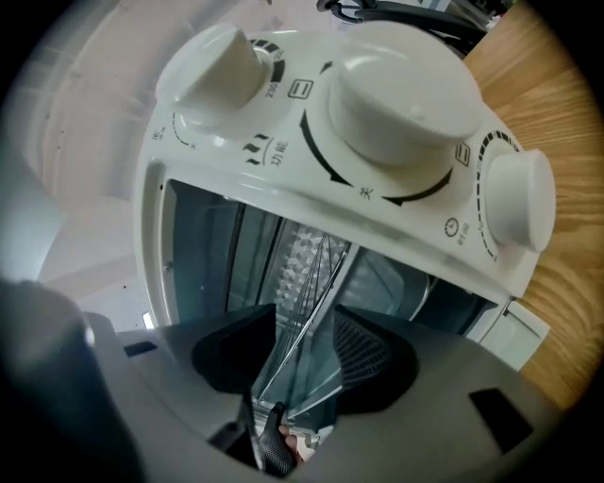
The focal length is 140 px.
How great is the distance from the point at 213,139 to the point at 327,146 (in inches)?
1.46

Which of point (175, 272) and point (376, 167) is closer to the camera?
point (376, 167)

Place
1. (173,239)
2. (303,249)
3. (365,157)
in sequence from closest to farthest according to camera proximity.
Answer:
(365,157) → (173,239) → (303,249)

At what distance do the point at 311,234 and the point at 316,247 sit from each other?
2.9 cm

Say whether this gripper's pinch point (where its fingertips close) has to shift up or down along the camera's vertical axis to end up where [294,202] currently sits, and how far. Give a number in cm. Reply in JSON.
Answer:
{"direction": "up", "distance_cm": 6.3}

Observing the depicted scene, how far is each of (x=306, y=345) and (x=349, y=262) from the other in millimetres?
218

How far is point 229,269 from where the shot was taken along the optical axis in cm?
12.8

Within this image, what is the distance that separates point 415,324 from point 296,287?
28.5cm

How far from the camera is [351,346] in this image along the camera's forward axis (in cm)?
7.2

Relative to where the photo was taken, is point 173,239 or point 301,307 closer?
point 173,239

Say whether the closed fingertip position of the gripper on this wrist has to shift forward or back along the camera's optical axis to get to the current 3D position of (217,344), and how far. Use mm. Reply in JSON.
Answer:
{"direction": "back", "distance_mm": 61}

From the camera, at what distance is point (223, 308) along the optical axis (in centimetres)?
14.1

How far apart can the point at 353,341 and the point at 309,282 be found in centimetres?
24.6

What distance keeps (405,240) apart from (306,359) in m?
0.33

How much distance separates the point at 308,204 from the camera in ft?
0.13

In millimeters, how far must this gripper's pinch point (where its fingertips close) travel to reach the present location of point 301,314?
268

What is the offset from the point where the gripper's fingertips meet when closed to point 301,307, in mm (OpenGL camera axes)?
(5, -118, -224)

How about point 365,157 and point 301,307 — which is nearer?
point 365,157

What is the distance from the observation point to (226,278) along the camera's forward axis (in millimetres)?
130

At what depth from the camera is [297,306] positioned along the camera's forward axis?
33.2 centimetres

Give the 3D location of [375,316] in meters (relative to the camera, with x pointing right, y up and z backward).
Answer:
(0.042, -0.045, -0.071)

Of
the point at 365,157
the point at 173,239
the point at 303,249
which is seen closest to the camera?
the point at 365,157

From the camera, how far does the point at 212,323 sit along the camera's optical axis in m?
0.06

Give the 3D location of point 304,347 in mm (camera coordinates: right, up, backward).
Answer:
(4, -251, -278)

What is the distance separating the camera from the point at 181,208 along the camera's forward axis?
0.214 ft

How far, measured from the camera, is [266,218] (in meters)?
0.25

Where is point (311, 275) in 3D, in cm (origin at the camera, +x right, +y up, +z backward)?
(2.1, -8.4, -30.7)
